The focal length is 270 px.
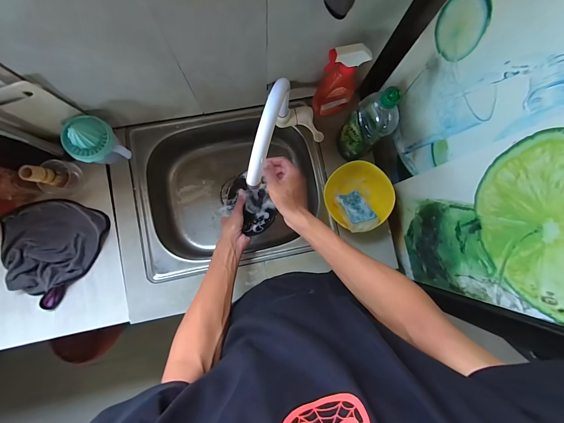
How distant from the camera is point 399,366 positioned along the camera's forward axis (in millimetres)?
248

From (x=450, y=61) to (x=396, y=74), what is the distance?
16.9 centimetres

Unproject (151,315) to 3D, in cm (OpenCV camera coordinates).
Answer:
(-31.7, 25.2, 64.5)

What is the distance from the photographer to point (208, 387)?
1.033 ft

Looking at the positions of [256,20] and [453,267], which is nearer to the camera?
[256,20]

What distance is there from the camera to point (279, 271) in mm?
649

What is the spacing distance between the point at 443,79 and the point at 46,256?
0.910 metres

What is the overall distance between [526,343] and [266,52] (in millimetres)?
647

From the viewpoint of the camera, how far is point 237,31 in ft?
1.410

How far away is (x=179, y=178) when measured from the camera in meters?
0.800

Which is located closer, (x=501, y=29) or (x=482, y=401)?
(x=482, y=401)

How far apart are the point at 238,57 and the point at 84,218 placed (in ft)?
1.681

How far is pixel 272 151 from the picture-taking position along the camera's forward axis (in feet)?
2.646

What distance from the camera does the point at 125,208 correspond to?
2.144 ft

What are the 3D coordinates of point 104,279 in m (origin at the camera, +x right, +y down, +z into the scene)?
(-0.422, 0.161, 0.634)

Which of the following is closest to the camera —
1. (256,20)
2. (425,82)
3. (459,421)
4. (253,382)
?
(459,421)

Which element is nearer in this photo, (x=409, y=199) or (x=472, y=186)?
(x=472, y=186)

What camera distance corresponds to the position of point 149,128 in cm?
66.8

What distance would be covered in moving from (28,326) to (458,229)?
3.102ft

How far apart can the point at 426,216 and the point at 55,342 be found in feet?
5.120

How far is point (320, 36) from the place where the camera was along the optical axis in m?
0.481

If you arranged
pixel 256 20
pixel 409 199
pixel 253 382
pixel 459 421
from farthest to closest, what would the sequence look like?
1. pixel 409 199
2. pixel 256 20
3. pixel 253 382
4. pixel 459 421

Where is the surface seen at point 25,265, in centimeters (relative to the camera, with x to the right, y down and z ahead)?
(-59.1, 12.5, 61.3)
